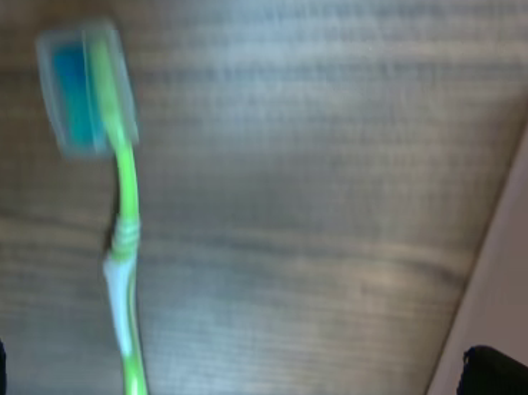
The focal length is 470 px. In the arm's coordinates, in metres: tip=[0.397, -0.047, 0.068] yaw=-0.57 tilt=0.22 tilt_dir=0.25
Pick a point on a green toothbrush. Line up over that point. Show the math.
Green toothbrush: pixel (80, 57)
Where the gripper would land: (201, 231)
Gap right in the picture ≈ -0.035 m
Gap up in the picture ≈ 0.058 m
Picture right, in the arm's axes = (cos(yaw), sin(yaw)) = (cos(-0.57), sin(-0.57)) = (0.842, -0.540)
Picture up, in the arm's axes = (-sin(yaw), cos(yaw)) = (0.540, 0.842)
Move = gap right × picture right + gap up × picture up = -0.035 × (0.842, -0.540) + 0.058 × (0.540, 0.842) = (0.002, 0.068) m
Goal = tip + move = (0.397, -0.047) + (0.002, 0.068) = (0.399, 0.021) m
Length of the move = √(0.002² + 0.068²) = 0.068 m
Lined up to begin with (within 0.02 m)? 0.068 ≥ 0.02, so no
